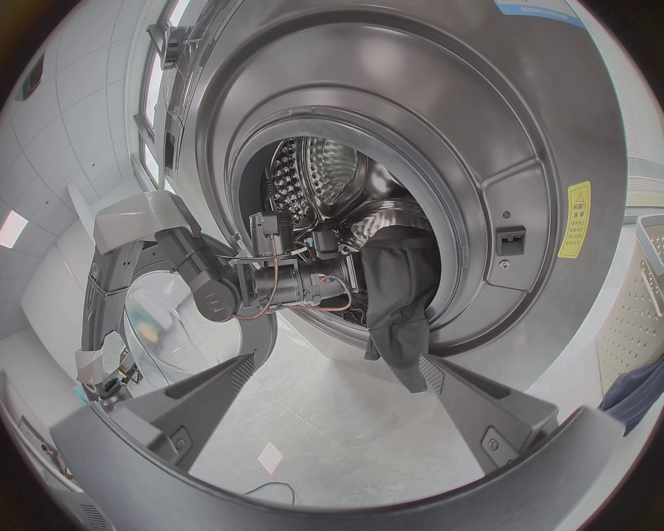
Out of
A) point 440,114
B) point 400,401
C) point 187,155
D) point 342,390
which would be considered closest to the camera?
point 440,114

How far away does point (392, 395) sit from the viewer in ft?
1.27

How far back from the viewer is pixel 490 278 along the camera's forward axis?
0.385ft

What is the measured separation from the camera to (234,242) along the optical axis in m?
0.33

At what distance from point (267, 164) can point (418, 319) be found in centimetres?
28.7

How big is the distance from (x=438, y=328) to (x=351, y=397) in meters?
0.37

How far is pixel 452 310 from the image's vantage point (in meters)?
0.17

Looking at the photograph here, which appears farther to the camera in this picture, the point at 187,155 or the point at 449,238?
the point at 187,155

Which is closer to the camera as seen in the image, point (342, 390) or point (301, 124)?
point (301, 124)

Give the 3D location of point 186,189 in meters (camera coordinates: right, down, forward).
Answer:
(-0.283, -0.147, 0.272)

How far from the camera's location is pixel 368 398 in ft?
1.32

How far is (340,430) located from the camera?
354mm

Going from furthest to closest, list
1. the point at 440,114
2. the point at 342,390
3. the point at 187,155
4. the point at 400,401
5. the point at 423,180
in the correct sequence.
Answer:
the point at 342,390 → the point at 400,401 → the point at 187,155 → the point at 423,180 → the point at 440,114

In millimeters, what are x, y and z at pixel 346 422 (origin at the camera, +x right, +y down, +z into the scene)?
(35, 404, 366)

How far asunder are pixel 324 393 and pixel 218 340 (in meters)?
0.34

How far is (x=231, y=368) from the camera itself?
8.0 cm

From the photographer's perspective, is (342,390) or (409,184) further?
(342,390)

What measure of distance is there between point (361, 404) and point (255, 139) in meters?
0.57

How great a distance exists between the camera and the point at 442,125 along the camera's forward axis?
74 millimetres

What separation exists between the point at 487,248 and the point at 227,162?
29.2 centimetres

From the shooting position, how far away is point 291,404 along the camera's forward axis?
0.46 metres

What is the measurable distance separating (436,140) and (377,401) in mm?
527

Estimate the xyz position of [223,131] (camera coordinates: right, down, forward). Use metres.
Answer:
(-0.123, -0.152, 0.154)
